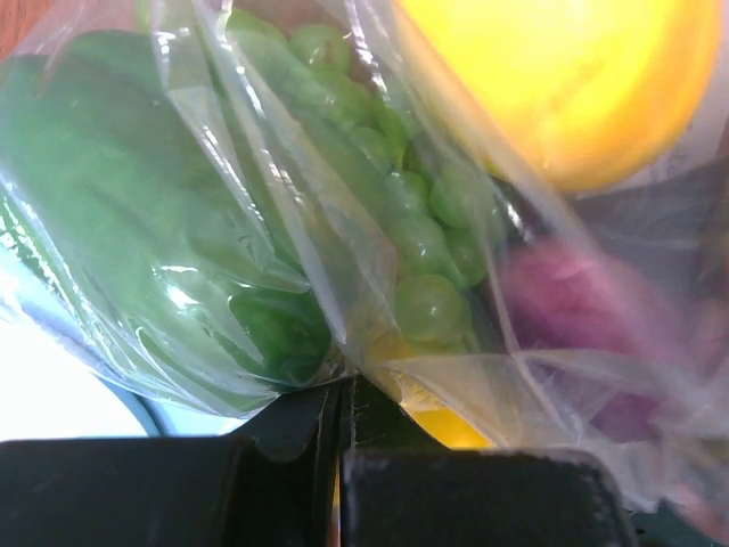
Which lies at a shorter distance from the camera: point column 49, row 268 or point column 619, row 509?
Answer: Point column 619, row 509.
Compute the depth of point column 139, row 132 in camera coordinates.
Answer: 112 millimetres.
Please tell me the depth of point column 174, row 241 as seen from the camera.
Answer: 106 millimetres.
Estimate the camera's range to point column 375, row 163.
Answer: 126 millimetres.
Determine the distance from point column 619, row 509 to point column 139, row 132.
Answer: 124 millimetres.
